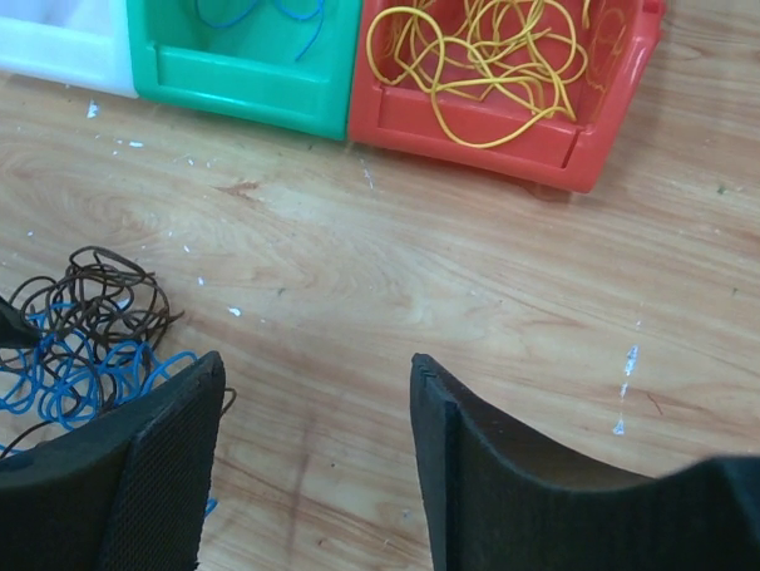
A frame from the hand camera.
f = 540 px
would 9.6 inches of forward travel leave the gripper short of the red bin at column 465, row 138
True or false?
False

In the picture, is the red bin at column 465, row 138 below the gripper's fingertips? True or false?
False

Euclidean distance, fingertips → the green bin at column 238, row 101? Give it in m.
0.183 meters

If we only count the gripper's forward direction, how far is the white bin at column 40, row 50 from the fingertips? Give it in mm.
217 millimeters

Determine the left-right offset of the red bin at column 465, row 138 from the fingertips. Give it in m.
Right: 0.064 meters

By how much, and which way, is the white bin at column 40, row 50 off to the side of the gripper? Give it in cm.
Left: 16.3 centimeters

